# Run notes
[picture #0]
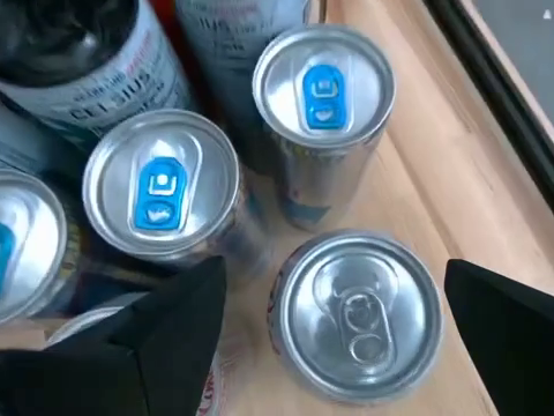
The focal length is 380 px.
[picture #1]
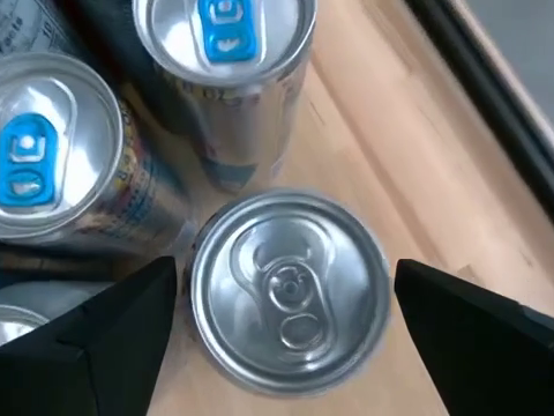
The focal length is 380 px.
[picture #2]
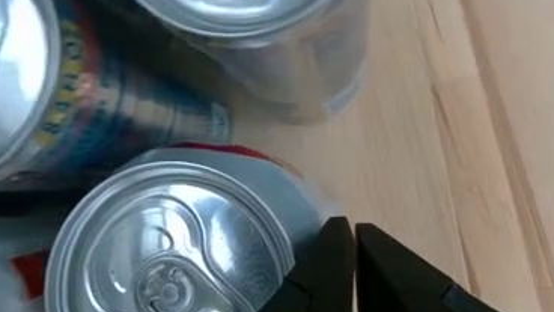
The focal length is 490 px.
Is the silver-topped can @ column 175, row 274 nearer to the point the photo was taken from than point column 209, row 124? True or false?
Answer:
True.
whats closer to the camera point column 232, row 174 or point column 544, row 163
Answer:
Point column 232, row 174.
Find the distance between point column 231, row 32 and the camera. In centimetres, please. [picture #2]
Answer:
Around 9.4 cm.
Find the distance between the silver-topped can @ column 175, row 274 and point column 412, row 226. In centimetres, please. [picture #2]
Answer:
Around 17.6 cm.
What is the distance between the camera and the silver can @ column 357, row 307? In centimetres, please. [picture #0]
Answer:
Around 12.3 cm.
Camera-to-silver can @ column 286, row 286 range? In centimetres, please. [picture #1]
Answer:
Around 10.2 cm.
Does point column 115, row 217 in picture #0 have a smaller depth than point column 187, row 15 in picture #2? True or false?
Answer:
False.
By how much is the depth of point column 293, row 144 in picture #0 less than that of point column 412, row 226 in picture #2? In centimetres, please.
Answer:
12.3 cm.
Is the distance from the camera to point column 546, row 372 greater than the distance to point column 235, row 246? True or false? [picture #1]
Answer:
False.
